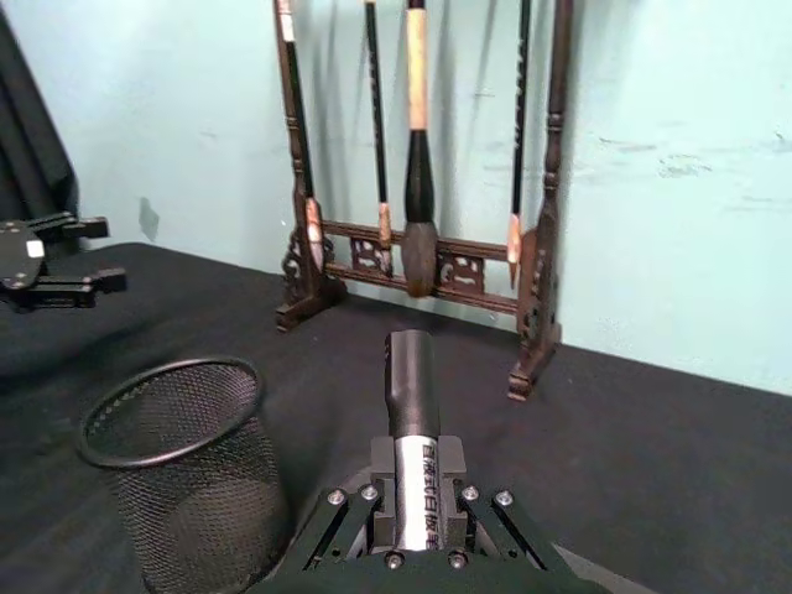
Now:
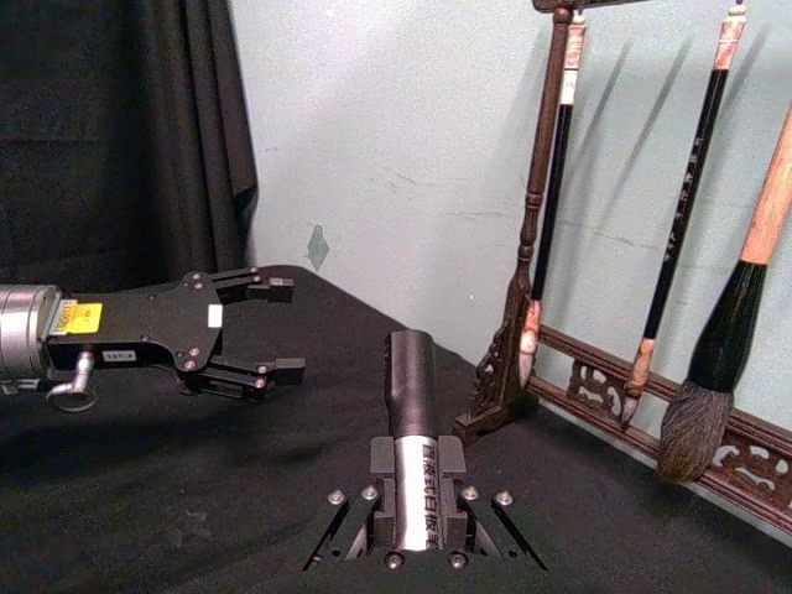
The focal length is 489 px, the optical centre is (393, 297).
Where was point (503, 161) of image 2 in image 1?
[277, 101]
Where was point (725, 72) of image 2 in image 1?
[372, 3]
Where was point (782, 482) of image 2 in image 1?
[477, 276]
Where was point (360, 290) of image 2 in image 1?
[195, 246]
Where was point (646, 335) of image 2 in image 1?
[381, 201]
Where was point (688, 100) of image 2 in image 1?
[381, 30]
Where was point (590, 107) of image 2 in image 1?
[324, 46]
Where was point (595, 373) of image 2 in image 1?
[364, 243]
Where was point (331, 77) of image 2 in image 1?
[117, 51]
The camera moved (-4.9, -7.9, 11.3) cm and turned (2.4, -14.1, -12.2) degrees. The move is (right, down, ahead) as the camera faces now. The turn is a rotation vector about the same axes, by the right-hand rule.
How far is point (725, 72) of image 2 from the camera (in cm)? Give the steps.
Match in image 1: (372, 3)
Lens distortion: small
With the camera's turn undone = (372, 3) rotated by (-2.4, 14.1, 12.2) degrees = (554, 35)
Parallax in x = 554 - 725 = -171 px
Pixels from centre = 554 - 393 = 161 px
Depth = (focal length * move right - pixels from centre * move ahead) / parallax = (489 * (-4.9) - 161 * 11.3) / (-171) = (-2396.1 - 1819.3) / (-171) = -4215.4 / (-171) = 24.7 cm
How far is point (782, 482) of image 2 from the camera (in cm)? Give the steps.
Match in image 1: (477, 276)
Lens distortion: small
With the camera's turn undone = (477, 276) rotated by (-2.4, 14.1, 12.2) degrees = (609, 329)
Parallax in x = 609 - 782 = -173 px
Pixels from centre = 609 - 393 = 216 px
Depth = (focal length * move right - pixels from centre * move ahead) / parallax = (489 * (-4.9) - 216 * 11.3) / (-173) = (-2396.1 - 2440.8) / (-173) = -4836.9 / (-173) = 28.0 cm
